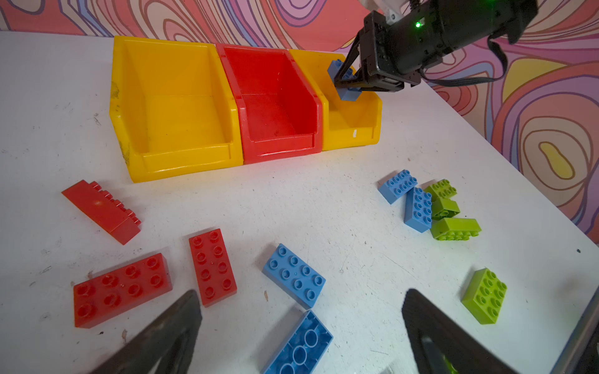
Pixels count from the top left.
Now find how far the blue lego brick at (285,269) is from the yellow bin at (173,108). Use centimeters. Number only.
Answer:
28.5
Measure the studs-up red brick at (217,285) for me, longest side. Use centimeters. Number only.
Answer:
6.5
Find the depth of the red lego at (104,209). Use centimeters. Number only.
Answer:
19.9
Give me the depth of the blue lego brick at (285,269). Use centimeters. Number only.
Answer:
22.2
What is the direct line distance between the studs-up red brick at (217,285) and the red lego at (104,209) (centimeters)? Number only.
Answer:
12.6
Please, the length of the blue lego brick at (285,269) (centimeters)? Number only.
Answer:
6.2
Give me the range from the camera to the yellow bin at (173,108). Use centimeters. Number only.
Answer:
32.5
